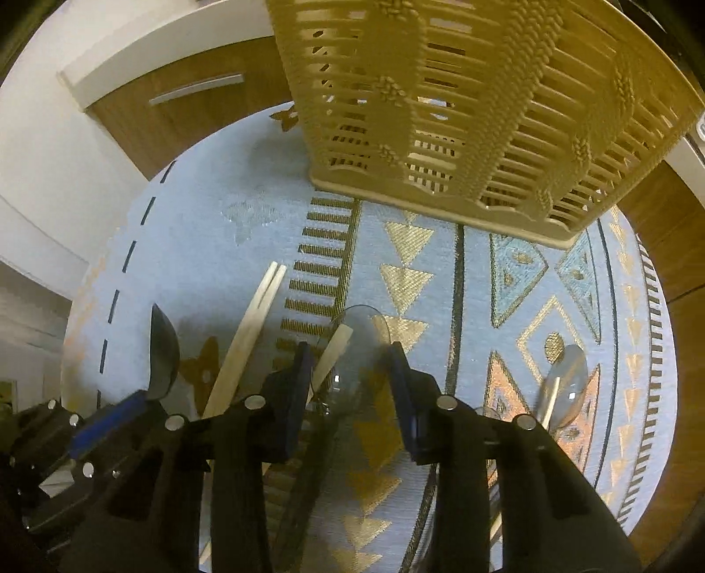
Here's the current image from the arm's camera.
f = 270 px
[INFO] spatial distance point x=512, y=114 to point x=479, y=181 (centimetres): 4.4
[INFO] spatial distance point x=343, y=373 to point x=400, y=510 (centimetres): 8.1
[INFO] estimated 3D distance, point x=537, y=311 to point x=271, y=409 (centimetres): 14.4
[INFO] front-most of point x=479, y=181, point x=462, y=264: point x=479, y=181
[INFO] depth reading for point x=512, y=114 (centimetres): 7.3
